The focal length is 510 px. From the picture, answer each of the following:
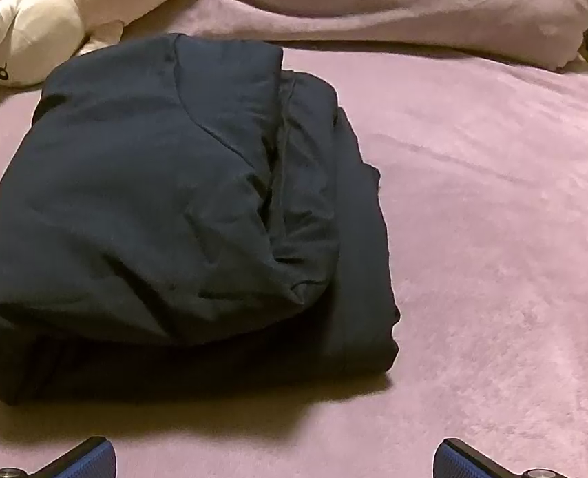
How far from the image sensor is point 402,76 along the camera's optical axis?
0.637 m

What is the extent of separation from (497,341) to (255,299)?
0.612ft

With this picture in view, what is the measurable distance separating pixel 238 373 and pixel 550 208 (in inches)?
13.20

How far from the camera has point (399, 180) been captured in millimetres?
466

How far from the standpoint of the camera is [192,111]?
326 mm

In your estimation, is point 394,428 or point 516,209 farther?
point 516,209

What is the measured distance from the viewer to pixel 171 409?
0.288 metres

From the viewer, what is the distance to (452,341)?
331 millimetres

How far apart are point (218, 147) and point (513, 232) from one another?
266mm

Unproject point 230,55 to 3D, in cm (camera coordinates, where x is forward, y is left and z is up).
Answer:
(39.2, 4.9, 14.8)

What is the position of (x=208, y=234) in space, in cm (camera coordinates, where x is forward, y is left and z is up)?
(25.2, 4.2, 0.3)

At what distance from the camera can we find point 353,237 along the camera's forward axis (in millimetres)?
360

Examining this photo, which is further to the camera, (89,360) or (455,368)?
(455,368)

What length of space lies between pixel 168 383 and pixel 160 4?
63.5 cm

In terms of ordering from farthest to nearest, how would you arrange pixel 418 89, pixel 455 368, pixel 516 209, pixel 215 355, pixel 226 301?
pixel 418 89 → pixel 516 209 → pixel 455 368 → pixel 215 355 → pixel 226 301

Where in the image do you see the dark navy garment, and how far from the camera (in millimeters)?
[171, 228], 260 millimeters

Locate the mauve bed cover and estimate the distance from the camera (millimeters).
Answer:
(508, 242), 407 millimeters

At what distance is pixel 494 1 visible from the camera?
640 millimetres

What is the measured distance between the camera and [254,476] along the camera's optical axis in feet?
0.853
